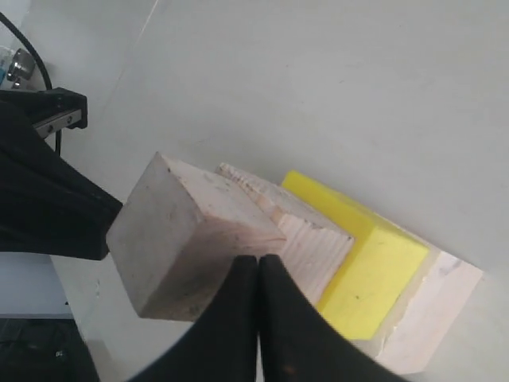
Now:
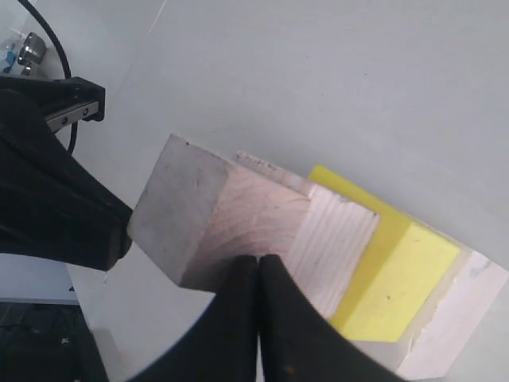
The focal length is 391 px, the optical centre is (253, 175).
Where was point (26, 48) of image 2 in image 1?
[15, 65]
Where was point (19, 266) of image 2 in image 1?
[14, 280]
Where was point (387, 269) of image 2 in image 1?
[354, 271]
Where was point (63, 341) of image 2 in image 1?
[57, 354]
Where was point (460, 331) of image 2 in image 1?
[434, 328]
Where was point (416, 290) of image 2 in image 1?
[385, 289]
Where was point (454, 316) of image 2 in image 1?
[426, 313]
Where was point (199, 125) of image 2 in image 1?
[186, 135]
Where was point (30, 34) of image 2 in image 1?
[19, 50]
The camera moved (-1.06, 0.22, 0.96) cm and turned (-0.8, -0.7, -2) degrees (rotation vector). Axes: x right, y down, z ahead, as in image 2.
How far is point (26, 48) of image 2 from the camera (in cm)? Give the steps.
Match in image 1: (15, 65)
Lens distortion: small
Corrected for the turn = (15, 65) rotated by (0.8, 0.7, 2) degrees = (25, 52)
Disparity in y = 52 - 48 = 4 px, too small to triangulate
Estimated depth ≈ 133.6 cm
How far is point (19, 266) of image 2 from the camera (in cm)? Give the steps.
Match in image 1: (14, 280)
Lens distortion: small
Corrected for the turn = (14, 280) rotated by (0.8, 0.7, 2) degrees = (18, 265)
Disparity in x = 18 - 19 = -1 px, too small to triangulate
Estimated depth ≈ 133.9 cm
